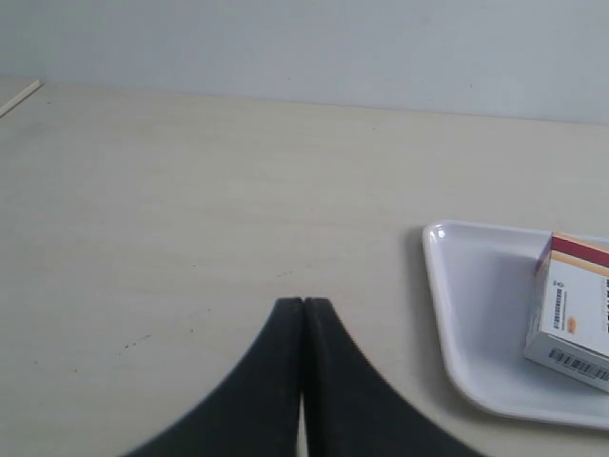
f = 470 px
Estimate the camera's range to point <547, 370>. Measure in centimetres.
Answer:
Looks like 32.0 cm.
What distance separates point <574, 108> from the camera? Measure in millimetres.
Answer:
Approximately 662 mm.
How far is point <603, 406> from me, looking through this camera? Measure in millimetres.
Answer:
About 301 mm.
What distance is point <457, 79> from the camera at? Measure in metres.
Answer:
Around 0.645 m.
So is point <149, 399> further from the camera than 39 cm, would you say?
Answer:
No
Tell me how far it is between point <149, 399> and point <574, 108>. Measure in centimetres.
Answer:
About 65.6 cm apart.
